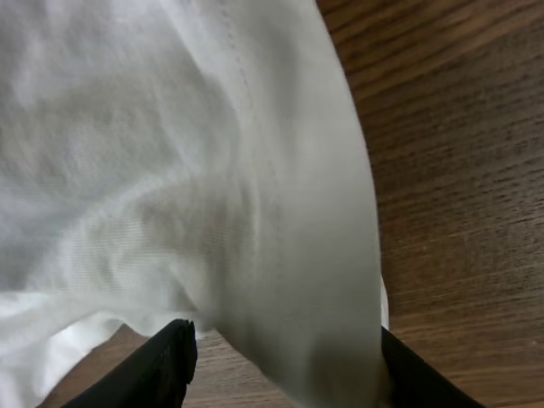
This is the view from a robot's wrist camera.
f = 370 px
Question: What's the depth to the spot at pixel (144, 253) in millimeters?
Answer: 122 mm

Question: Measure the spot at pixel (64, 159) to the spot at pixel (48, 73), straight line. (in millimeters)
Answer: 25 mm

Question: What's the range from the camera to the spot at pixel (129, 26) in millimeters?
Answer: 100 mm

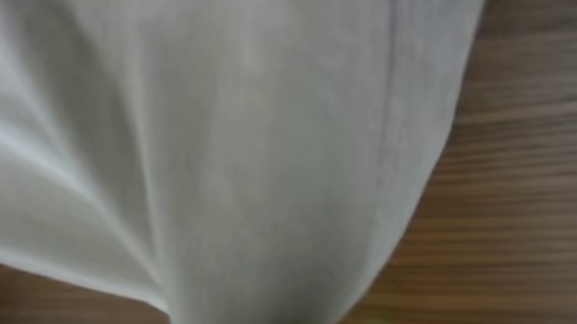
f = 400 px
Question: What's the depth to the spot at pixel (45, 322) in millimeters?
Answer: 280 mm

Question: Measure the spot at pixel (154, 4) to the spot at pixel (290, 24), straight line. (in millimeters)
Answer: 42 mm

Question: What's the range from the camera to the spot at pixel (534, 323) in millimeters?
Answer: 214 mm

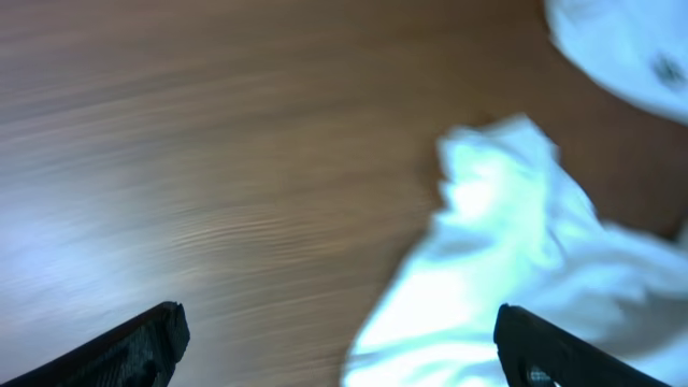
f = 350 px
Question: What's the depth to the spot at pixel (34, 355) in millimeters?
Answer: 242 mm

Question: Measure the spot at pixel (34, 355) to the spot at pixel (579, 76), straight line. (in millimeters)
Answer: 459 mm

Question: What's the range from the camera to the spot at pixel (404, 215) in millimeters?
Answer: 260 mm

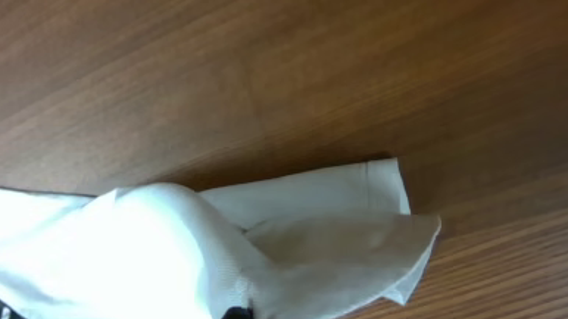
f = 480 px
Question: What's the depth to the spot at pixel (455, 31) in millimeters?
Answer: 377 mm

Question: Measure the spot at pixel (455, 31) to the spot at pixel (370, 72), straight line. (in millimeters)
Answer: 72 mm

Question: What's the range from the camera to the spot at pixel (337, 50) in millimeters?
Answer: 396 mm

